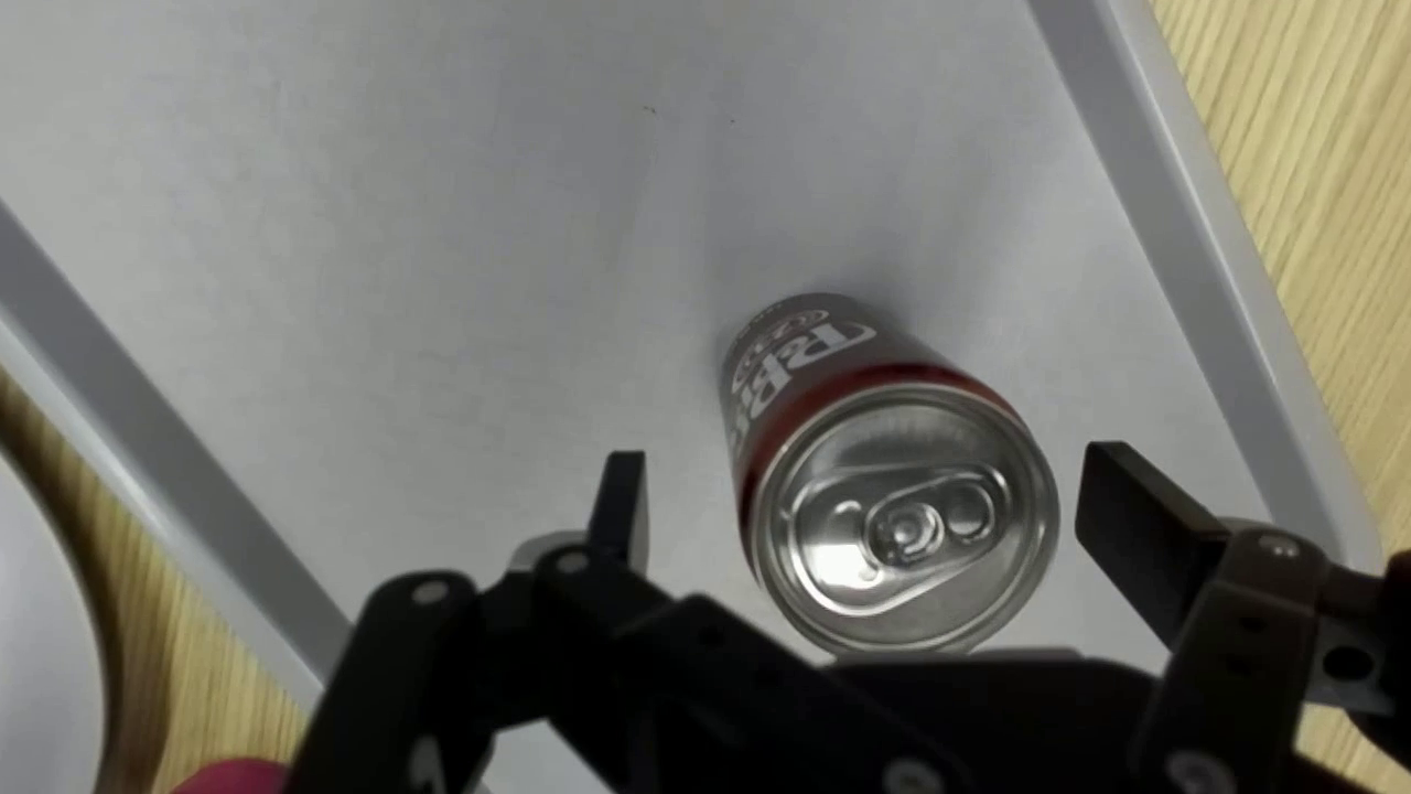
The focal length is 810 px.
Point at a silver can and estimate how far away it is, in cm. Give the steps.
Position in the image: (894, 478)
Edge pixels: (737, 493), (1038, 450)
Size in pixels = sqrt((1038 - 737)^2 + (493 - 450)^2) = 304 px
Actual size ≈ 5.6 cm
Distance = focal length * actual size / size in pixels = 810 * 5.6 / 304 = 14.9 cm
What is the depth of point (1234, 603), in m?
0.10
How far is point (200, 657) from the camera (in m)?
0.26
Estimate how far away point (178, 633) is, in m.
0.26
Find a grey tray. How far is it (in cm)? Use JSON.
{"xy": [419, 224], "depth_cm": 22.7}
